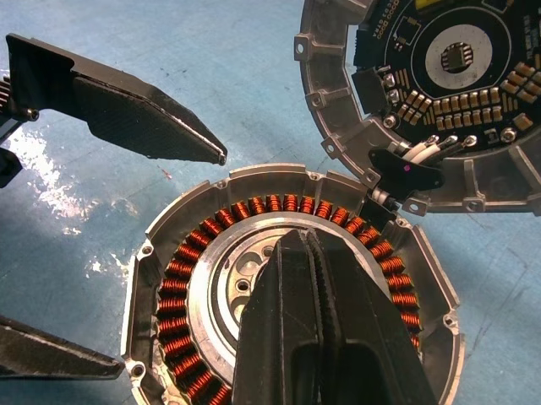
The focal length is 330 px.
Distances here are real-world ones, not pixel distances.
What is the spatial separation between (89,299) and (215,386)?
2.55 inches

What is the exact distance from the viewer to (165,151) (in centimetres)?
12.0

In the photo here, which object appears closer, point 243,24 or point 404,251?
point 404,251

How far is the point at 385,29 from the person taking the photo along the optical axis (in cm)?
9.4

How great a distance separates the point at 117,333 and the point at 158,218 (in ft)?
0.153

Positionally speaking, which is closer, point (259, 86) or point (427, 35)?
point (427, 35)

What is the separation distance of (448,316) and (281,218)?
2.33 inches

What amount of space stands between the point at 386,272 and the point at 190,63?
0.624 feet

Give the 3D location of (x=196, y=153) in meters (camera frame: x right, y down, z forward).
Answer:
(-0.025, -0.017, 0.115)

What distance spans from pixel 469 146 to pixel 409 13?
1.64 inches

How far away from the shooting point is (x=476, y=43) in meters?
0.085

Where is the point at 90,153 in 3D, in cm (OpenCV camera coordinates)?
(-9.1, -2.6, 16.8)

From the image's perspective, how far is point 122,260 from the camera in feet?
0.440

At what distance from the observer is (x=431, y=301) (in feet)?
0.333

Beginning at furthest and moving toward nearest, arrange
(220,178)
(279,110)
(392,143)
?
(279,110) → (220,178) → (392,143)

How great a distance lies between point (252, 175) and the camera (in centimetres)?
12.3

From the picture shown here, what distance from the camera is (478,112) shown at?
9.1 cm

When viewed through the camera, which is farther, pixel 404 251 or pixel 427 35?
pixel 404 251

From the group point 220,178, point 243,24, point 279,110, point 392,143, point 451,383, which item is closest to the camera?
point 451,383

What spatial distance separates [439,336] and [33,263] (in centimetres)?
14.8

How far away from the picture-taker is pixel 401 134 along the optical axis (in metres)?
0.108

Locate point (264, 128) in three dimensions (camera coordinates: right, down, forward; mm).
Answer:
(-2, -42, 187)

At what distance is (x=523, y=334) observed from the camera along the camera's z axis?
126mm
